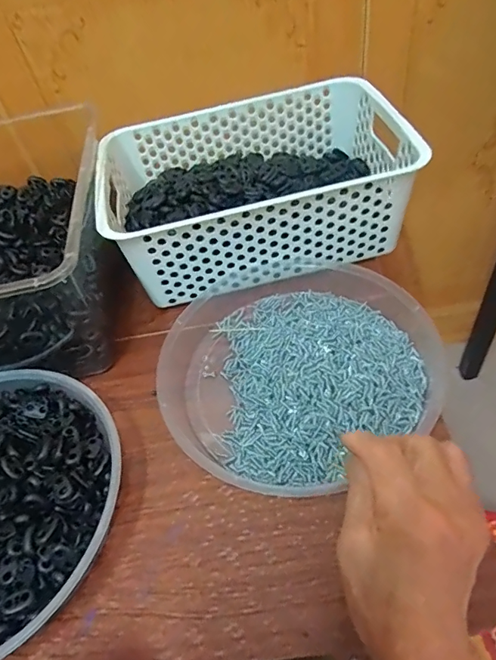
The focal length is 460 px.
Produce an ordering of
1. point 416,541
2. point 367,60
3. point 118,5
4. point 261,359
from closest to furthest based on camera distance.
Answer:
point 416,541 < point 261,359 < point 118,5 < point 367,60

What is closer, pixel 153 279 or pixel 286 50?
pixel 153 279

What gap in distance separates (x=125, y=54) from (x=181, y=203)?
260mm

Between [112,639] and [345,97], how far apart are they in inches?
23.05

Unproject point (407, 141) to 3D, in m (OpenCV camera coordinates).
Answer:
(0.158, -0.188, 0.462)

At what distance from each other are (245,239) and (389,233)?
157 millimetres

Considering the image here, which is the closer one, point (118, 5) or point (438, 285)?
point (118, 5)

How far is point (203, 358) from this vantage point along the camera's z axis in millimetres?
450

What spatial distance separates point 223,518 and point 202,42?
1.824ft

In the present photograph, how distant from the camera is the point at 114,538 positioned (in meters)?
0.354

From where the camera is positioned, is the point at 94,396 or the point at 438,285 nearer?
the point at 94,396

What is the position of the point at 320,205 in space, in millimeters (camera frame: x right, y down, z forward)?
(67, -116, 431)

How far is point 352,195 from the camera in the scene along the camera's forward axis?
1.410 feet

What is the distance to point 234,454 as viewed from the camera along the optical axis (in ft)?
1.240

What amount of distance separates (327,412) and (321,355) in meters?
0.052

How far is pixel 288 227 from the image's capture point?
1.465 feet

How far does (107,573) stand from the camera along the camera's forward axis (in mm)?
338

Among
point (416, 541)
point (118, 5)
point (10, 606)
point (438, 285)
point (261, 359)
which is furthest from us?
point (438, 285)

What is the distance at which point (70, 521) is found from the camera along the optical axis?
0.343m

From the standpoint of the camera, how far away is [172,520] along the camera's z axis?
356mm

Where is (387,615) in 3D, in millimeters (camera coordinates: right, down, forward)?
(64, 132, 214)

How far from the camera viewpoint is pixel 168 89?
0.615 m

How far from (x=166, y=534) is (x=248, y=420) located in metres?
0.107
